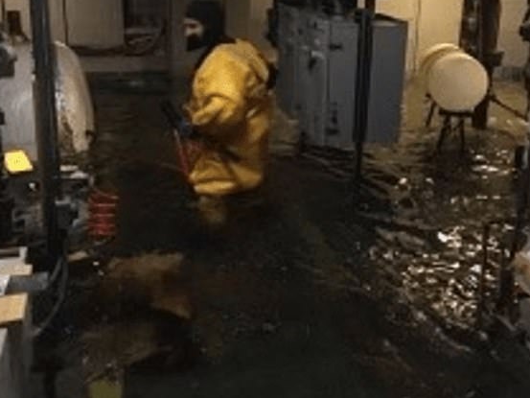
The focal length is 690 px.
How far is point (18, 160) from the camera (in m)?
2.99
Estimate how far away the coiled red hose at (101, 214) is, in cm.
283.2
